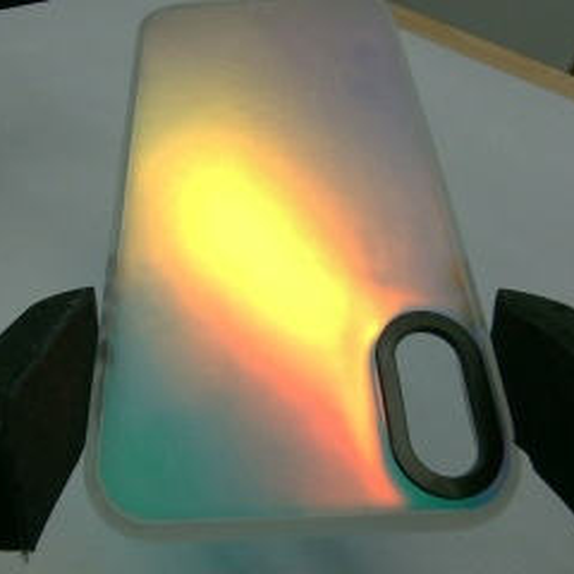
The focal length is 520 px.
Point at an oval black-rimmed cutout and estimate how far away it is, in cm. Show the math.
Pixel: (419, 321)
Edges: (420, 312), (457, 497)
Apparent span = √((457 - 420)² + (497 - 312)²) = 189 px
Real span ≈ 2.9 cm
Depth = focal length · real span / apparent span = 520 · 2.9 / 189 = 8.0 cm
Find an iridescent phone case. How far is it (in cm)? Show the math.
Pixel: (288, 261)
Edges: (109, 274), (463, 259)
Apparent span = √((463 - 109)² + (274 - 259)²) = 354 px
Real span ≈ 6.3 cm
Depth = focal length · real span / apparent span = 520 · 6.3 / 354 = 9.3 cm
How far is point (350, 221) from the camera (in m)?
0.096
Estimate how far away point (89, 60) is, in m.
0.365
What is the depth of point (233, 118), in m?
0.114
